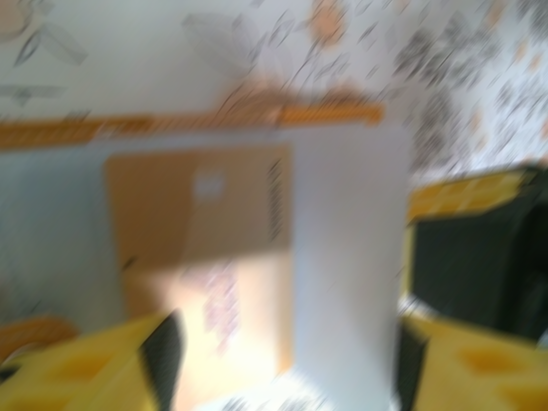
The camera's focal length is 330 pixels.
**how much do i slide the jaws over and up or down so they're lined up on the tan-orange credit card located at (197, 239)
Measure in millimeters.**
Left 26 mm / up 18 mm.

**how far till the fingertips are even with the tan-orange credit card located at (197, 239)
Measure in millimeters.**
Around 18 mm.

